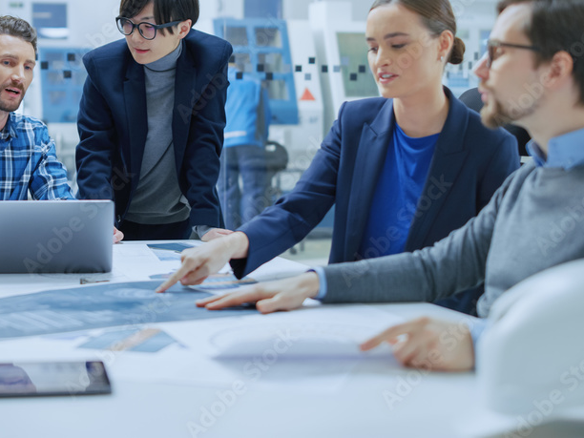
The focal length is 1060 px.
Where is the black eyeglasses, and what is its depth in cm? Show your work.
Location: (142, 27)
Edge pixels: (117, 26), (182, 21)
Size in the image = √((182 - 117)² + (26 - 21)²) = 65 px
Physical size ≈ 17.2 cm
Depth = focal length × physical size / size in the image = 1060 × 17.2 / 65 = 280.5 cm
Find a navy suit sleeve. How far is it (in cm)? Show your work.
Location: (206, 150)
Edge pixels: (198, 224), (227, 43)
Size in the image = √((227 - 198)² + (224 - 43)²) = 183 px
Physical size ≈ 49.7 cm
Depth = focal length × physical size / size in the image = 1060 × 49.7 / 183 = 287.9 cm
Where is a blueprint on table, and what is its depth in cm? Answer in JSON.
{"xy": [75, 310], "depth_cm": 189.3}
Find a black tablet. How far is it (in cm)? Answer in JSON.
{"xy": [11, 379], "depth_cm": 157.5}
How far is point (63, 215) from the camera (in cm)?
214.8
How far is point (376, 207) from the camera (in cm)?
233.1
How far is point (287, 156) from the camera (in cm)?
497.2
